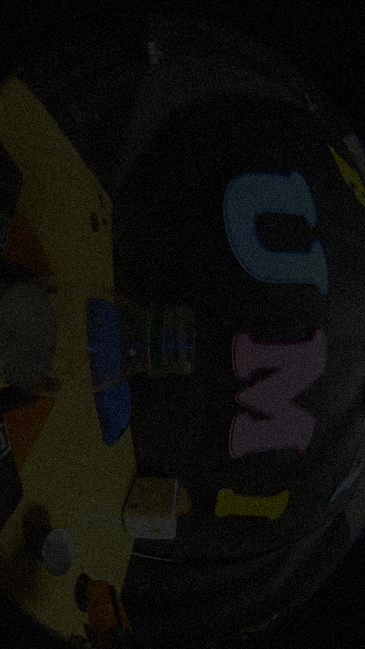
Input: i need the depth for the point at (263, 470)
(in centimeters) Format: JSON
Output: {"result_cm": 49.6}
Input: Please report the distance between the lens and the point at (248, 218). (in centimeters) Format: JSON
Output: {"result_cm": 44.0}
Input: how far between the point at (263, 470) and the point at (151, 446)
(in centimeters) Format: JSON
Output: {"result_cm": 39.8}
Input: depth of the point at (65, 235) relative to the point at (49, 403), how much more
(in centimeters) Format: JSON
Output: {"result_cm": 20.4}
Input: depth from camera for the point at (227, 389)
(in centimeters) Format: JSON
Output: {"result_cm": 49.3}
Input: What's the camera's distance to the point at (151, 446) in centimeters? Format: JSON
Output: {"result_cm": 55.2}
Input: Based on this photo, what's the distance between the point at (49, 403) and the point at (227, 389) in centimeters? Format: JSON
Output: {"result_cm": 45.9}
